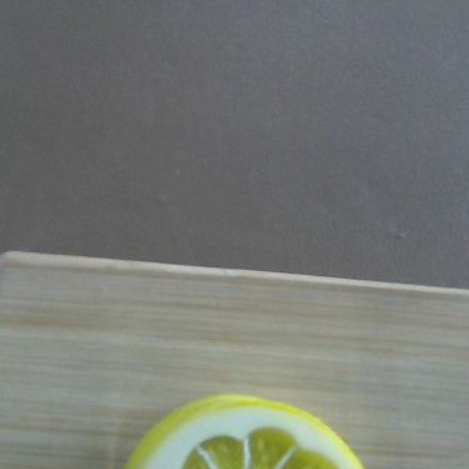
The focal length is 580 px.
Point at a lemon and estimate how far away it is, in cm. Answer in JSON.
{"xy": [226, 439], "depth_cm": 13.6}
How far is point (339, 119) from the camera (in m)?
0.193
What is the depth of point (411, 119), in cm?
19.3
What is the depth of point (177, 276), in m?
0.164
